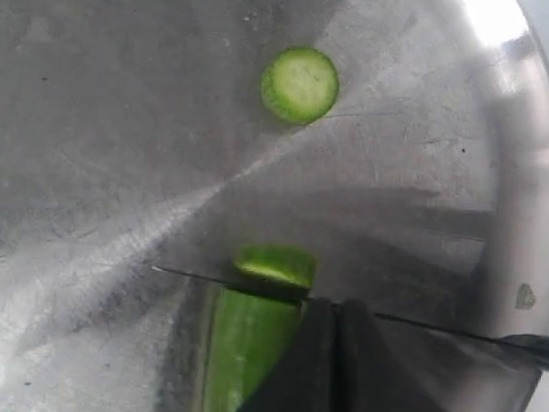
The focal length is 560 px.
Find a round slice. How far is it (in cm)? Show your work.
Pixel: (300, 84)
Endpoints: (273, 59), (326, 112)
Size in pixels = √((326 − 273)² + (112 − 59)²) = 75 px
Actual size ≈ 2.4 cm
Depth = focal length × actual size ÷ size in pixels = 560 × 2.4 ÷ 75 = 17.9 cm
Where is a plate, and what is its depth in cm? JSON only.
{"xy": [537, 205], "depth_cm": 21.6}
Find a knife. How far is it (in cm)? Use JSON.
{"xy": [446, 334], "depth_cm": 19.3}
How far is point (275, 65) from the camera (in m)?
0.178
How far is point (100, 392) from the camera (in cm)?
15.6
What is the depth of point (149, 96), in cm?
16.9
